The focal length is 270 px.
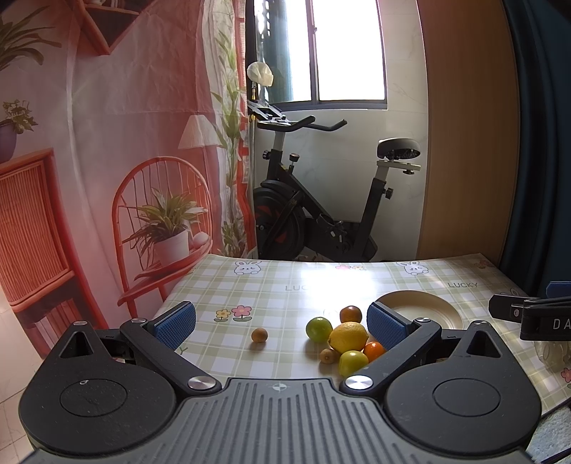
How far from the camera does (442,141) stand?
0.659m

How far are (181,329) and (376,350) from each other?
13.77 inches

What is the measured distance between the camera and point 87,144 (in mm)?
481

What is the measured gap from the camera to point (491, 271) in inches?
22.99

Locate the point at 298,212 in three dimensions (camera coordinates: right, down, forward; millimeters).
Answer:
(103, -151, 1421)

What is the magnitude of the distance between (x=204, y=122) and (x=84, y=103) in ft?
1.557

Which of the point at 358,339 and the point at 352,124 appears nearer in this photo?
the point at 358,339

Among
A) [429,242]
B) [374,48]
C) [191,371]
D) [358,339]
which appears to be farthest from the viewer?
[374,48]

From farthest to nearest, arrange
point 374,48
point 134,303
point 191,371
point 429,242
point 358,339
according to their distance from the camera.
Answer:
point 374,48
point 429,242
point 134,303
point 358,339
point 191,371

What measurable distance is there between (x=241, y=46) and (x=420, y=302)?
131.2cm

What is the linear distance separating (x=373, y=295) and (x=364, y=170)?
1.064 meters

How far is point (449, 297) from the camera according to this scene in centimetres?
51.5

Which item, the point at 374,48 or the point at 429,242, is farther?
the point at 374,48

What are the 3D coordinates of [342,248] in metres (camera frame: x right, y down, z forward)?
(0.318, 0.038, 1.340)

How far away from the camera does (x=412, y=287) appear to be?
0.573 meters

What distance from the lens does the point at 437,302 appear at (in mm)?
476

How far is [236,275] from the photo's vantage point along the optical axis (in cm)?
67.9

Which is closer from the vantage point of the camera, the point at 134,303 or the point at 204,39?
the point at 134,303

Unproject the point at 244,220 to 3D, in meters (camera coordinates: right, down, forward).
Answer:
(-0.182, -0.105, 1.368)

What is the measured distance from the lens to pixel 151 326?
3.85 inches

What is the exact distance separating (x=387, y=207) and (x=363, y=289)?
103.5 cm

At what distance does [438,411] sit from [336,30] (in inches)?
73.63

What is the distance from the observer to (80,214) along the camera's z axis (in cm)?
49.3
